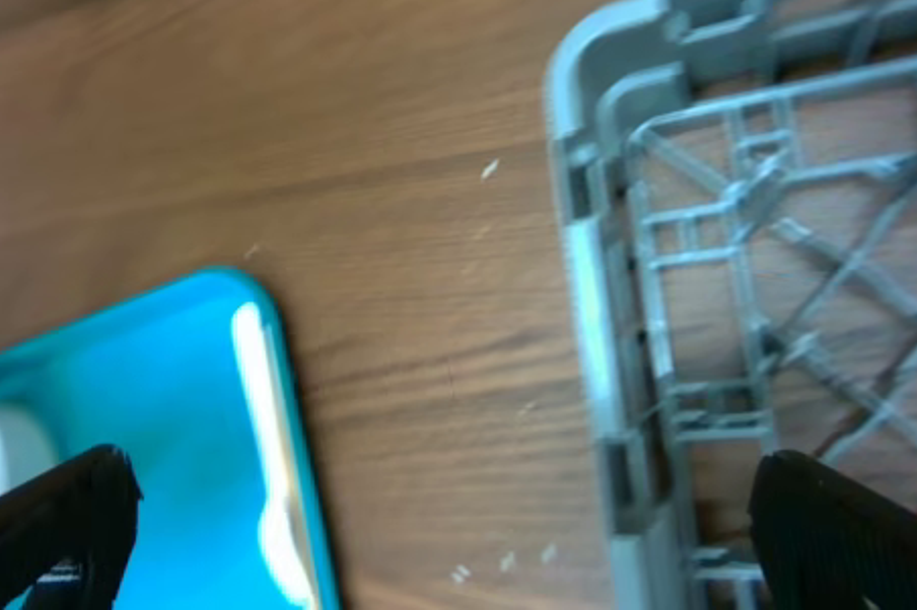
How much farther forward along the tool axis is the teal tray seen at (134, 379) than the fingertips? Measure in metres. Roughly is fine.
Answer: Roughly 0.27 m ahead of the tips.
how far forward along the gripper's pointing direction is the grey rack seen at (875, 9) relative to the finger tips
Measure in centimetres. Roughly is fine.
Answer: 15 cm from the fingertips.
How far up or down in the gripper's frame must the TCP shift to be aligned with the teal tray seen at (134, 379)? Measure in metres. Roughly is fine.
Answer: Go 0.18 m down.
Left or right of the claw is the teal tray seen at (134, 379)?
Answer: The teal tray seen at (134, 379)? left.
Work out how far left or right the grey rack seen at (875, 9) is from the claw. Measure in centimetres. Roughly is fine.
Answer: Approximately 14 cm right.
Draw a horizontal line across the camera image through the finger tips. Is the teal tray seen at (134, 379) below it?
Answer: No.
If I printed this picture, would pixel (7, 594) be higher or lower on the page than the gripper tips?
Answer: In the picture, pixel (7, 594) appears lower than the gripper tips.
